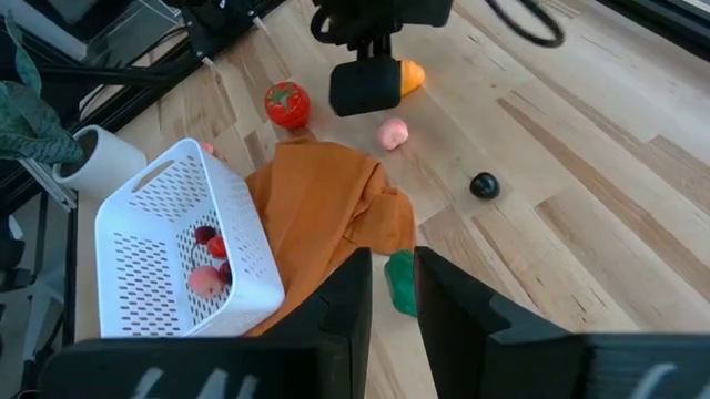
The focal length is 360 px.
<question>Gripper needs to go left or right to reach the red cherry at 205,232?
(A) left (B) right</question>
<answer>A</answer>
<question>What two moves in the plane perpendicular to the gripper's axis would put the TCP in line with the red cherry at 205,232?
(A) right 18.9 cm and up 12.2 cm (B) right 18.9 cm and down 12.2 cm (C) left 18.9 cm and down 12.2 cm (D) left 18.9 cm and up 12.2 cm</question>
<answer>C</answer>
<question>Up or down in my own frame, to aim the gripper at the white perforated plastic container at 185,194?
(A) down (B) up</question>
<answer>A</answer>
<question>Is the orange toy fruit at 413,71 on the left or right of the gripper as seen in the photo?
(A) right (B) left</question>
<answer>A</answer>
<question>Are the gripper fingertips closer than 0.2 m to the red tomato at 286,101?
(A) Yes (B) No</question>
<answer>B</answer>
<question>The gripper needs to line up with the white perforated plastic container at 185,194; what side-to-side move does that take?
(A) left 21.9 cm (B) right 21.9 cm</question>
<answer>A</answer>
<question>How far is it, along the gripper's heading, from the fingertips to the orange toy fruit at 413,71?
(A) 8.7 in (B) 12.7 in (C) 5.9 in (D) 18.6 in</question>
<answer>B</answer>
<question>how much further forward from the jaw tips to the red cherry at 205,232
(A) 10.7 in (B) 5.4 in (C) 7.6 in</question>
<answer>A</answer>
